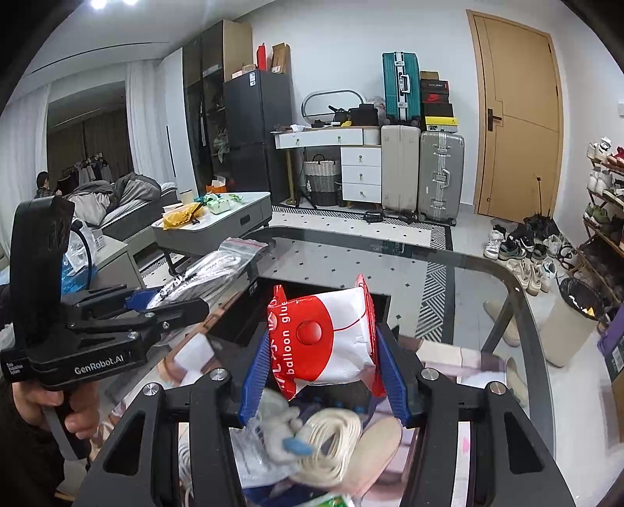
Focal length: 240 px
please estimate depth for the spot at pixel x=252, y=98
Round it.
178 cm
The spot at pixel x=449, y=141 — depth? Round it.
138 cm
I need to know: is the spot at pixel x=264, y=218 nearer the camera than the spot at pixel x=209, y=120 is? True or false?
true
What's the camera's distance to the spot at pixel x=183, y=157? Round it.
257 cm
So how far away from us is the spot at pixel x=229, y=260 in this picture? Round it.
18 cm
From this vantage point, how far off is the spot at pixel x=315, y=341? Round it.
11 cm
The spot at pixel x=252, y=98 is how far from the spot at pixel x=315, y=341? Round it.
246 cm
What's the length of the vector from the spot at pixel x=264, y=218 to the spot at pixel x=449, y=141? Round it.
141 cm
